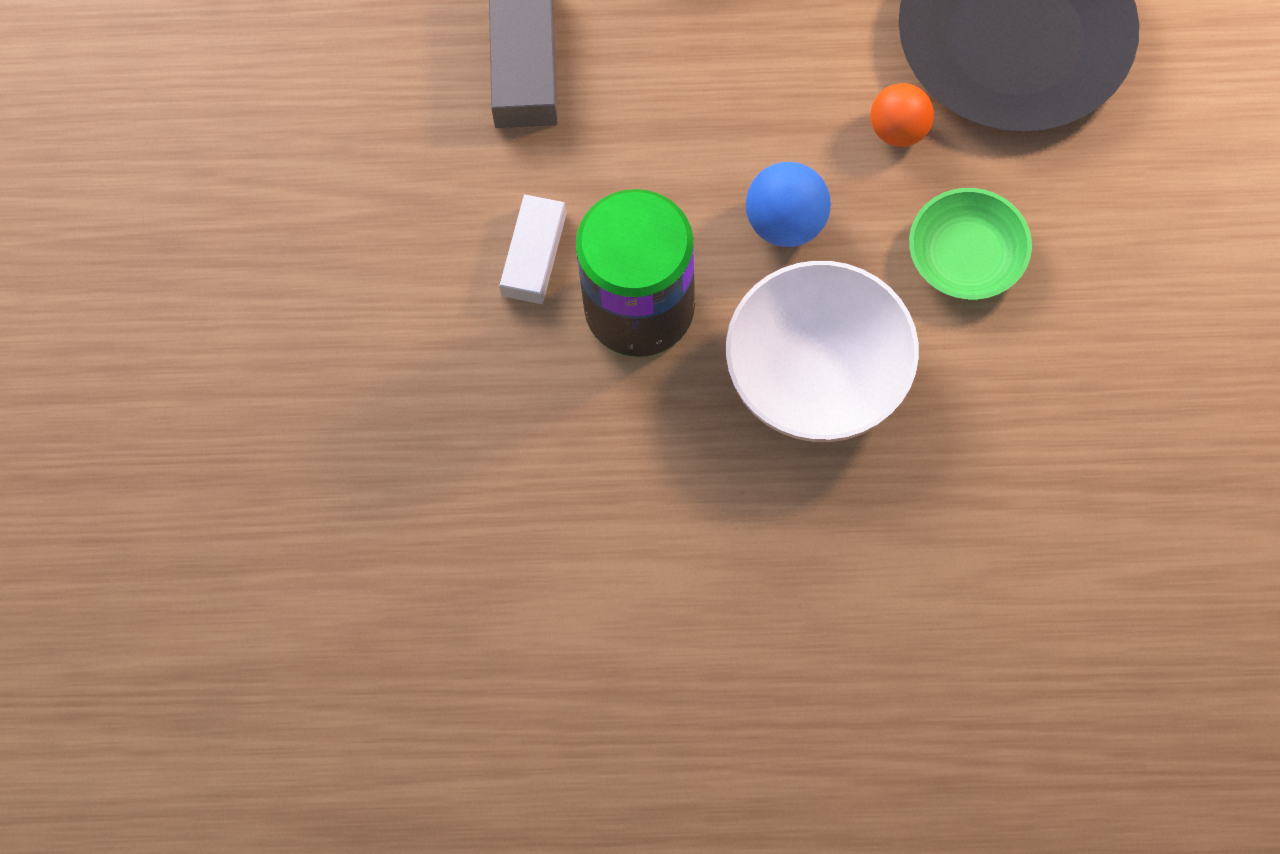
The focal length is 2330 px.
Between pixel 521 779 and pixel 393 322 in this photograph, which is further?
pixel 393 322

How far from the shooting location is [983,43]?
1620mm

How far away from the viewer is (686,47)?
1631 millimetres

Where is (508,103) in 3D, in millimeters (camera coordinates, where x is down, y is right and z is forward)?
(-220, -89, 1585)

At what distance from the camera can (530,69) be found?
5.229 feet

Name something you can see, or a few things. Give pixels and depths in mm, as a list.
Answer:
- ball [902,115]: 1563 mm
- bowl [822,351]: 1546 mm

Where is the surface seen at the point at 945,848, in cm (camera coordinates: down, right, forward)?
(25.9, 18.8, 143.6)

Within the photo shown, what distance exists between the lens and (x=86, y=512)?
5.009 feet

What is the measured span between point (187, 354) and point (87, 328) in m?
0.072

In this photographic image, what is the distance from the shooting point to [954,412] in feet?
5.029

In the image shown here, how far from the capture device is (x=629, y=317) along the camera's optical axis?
58.46 inches

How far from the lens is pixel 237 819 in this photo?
1455 mm

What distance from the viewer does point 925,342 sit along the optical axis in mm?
1550

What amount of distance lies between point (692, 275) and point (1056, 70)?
1.044ft

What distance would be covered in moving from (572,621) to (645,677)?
0.060 m

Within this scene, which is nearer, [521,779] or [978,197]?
[521,779]

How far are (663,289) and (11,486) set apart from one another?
1.486ft
